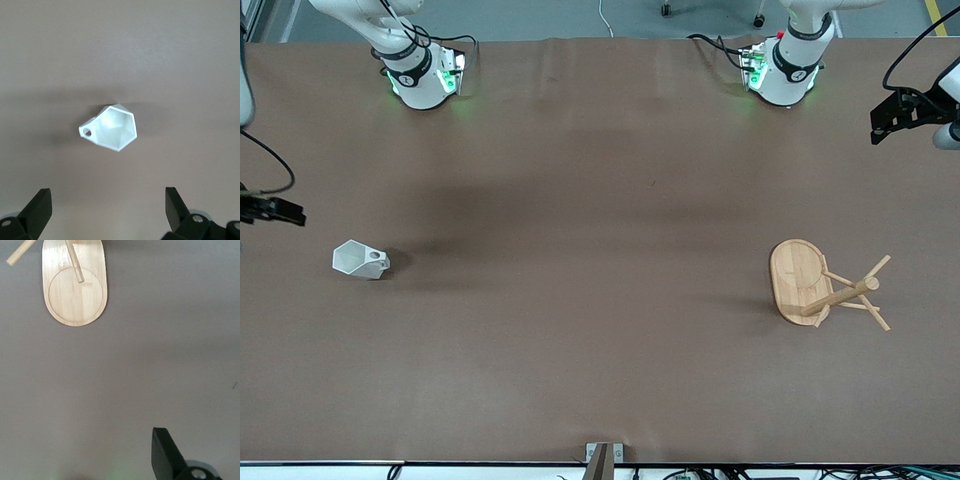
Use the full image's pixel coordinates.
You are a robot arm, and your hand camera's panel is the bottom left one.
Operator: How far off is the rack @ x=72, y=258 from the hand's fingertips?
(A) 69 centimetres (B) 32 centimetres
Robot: B
